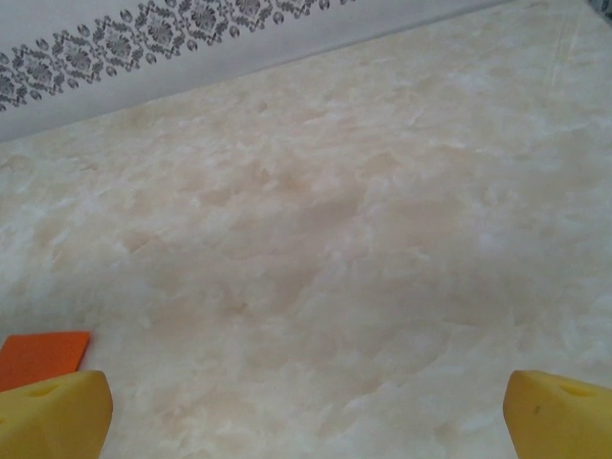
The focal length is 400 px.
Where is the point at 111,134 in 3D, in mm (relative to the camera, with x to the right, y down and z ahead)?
(-257, -126, 530)

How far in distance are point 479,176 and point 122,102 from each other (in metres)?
0.492

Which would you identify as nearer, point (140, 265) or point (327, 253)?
point (327, 253)

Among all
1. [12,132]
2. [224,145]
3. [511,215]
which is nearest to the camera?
[511,215]

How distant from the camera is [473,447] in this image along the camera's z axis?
22.2cm

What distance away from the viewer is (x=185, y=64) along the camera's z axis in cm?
54.8

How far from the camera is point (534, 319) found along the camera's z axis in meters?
0.255

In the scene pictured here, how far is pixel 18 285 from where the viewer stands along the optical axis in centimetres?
40.1

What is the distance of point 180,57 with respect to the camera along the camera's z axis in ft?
1.774

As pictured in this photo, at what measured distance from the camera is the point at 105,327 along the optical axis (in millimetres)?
340

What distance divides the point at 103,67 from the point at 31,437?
0.583 meters

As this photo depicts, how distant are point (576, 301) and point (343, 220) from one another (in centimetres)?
17.7

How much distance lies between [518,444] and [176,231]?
35.0 cm

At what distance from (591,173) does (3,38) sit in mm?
660

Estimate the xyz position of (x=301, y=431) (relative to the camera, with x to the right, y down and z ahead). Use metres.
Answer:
(-0.003, 0.129, 0.251)

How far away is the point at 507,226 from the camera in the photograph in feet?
0.987

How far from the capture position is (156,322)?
0.330m

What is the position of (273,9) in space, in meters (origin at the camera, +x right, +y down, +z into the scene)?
(-0.040, -0.274, 0.505)

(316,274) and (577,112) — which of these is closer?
(316,274)

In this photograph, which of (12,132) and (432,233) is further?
(12,132)

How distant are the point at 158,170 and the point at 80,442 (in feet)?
1.334

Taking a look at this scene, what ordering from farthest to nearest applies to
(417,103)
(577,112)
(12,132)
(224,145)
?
(12,132)
(224,145)
(417,103)
(577,112)

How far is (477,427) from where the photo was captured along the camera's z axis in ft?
0.746
